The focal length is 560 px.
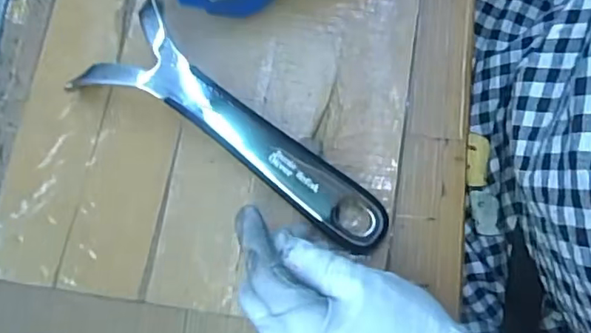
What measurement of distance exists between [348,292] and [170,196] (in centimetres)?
13.8

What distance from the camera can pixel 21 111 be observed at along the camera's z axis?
0.376 m

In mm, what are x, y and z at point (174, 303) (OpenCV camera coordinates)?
(-72, 83, 352)

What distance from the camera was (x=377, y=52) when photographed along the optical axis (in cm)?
36.3

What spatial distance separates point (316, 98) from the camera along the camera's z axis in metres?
0.361

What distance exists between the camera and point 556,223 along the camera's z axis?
250mm

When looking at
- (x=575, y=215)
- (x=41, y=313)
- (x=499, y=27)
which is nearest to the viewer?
(x=575, y=215)

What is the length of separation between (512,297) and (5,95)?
378 millimetres

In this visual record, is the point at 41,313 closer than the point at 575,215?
No

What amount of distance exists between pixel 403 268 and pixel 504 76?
15.1 cm

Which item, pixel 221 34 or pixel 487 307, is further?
pixel 487 307

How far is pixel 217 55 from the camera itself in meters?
0.374

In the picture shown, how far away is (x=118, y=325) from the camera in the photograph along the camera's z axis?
1.160 feet

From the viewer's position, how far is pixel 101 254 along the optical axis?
35.9 cm

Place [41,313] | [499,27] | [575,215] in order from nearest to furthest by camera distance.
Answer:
[575,215]
[41,313]
[499,27]

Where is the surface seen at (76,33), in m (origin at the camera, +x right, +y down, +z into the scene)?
(-0.145, -0.089, 0.382)

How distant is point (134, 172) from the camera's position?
0.368 meters

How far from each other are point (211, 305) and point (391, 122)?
0.158 metres

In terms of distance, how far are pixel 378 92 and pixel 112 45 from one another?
0.183 m

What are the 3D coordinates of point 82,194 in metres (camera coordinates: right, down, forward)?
(-0.134, 0.017, 0.368)

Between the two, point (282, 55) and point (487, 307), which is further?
point (487, 307)

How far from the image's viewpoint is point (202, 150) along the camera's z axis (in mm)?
363

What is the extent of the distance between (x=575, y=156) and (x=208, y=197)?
217 mm
